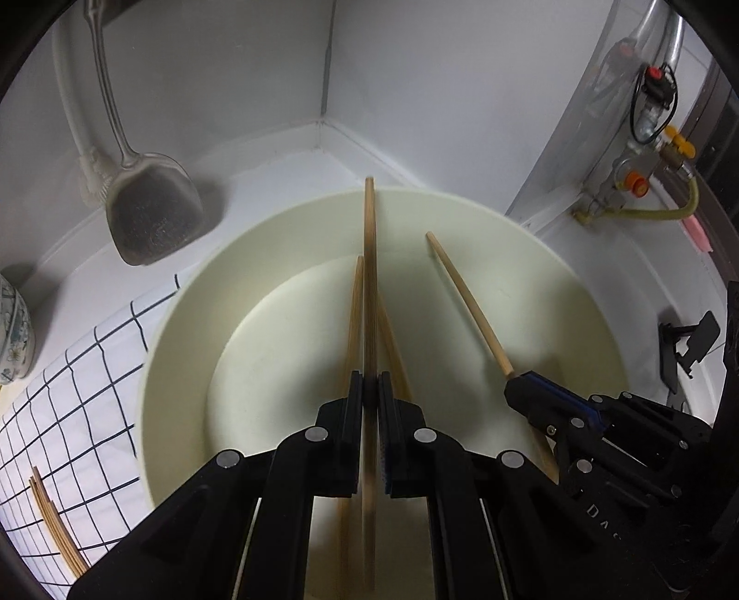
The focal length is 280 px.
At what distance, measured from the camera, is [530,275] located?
0.194 metres

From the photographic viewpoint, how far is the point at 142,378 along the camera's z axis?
96 mm

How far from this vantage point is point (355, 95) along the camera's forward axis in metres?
0.243

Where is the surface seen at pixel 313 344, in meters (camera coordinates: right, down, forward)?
(-0.035, 0.022, 0.176)

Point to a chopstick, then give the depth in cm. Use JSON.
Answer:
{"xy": [370, 259], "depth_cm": 16.3}

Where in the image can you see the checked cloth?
(69, 383)

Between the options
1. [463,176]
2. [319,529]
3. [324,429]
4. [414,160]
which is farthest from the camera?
[414,160]

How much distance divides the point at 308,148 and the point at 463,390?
328 mm

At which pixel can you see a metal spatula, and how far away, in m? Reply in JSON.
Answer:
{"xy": [152, 217], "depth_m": 0.177}

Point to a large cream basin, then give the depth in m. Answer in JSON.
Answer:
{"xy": [545, 259], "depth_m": 0.177}

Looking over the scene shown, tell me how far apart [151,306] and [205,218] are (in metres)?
0.116

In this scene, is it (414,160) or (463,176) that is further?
(414,160)

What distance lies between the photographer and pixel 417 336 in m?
0.188

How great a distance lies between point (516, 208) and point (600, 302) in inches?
8.14

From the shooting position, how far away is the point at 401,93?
20.0 cm

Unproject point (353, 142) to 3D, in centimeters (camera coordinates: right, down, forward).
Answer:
(-1.9, -18.5, 27.7)

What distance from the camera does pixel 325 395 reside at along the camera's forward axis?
16.2 centimetres

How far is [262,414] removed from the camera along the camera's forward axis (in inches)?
5.92

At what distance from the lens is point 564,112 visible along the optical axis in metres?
0.110

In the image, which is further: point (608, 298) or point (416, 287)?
point (608, 298)

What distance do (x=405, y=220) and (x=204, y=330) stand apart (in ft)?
0.492
